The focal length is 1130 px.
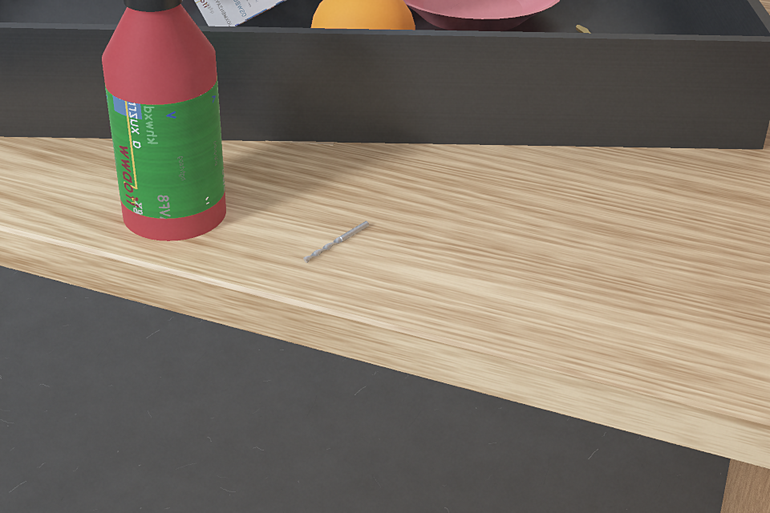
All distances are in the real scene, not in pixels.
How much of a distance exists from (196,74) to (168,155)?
47 millimetres

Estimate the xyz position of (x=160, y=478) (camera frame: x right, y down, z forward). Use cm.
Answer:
(-27.2, 26.8, 137.1)

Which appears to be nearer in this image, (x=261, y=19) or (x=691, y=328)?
(x=691, y=328)

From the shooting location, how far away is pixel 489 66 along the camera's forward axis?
70.0 centimetres

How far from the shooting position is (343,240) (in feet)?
2.082

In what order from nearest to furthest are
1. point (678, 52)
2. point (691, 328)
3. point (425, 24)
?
point (691, 328), point (678, 52), point (425, 24)

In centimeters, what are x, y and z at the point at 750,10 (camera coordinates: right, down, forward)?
(23.8, -16.0, 73.8)

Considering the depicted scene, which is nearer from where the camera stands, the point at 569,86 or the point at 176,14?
the point at 176,14

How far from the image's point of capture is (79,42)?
0.690 metres

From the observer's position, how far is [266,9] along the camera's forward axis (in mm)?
787

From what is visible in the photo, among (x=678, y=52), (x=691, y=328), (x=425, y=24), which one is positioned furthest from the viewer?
(x=425, y=24)

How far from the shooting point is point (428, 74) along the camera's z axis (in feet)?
2.306

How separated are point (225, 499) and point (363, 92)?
766 mm

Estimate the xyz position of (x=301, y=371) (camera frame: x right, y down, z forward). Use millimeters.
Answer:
(-113, 156, 1538)

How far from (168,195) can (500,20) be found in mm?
332

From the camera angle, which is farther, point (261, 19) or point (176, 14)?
point (261, 19)

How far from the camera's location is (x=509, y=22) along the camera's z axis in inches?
33.59

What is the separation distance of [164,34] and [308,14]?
330 millimetres

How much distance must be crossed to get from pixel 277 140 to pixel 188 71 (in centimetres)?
15.1

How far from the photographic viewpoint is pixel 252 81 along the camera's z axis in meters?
0.705

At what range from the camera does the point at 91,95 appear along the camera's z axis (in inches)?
27.97

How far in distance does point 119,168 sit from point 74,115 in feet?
0.385

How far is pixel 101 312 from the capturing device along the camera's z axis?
1636 mm
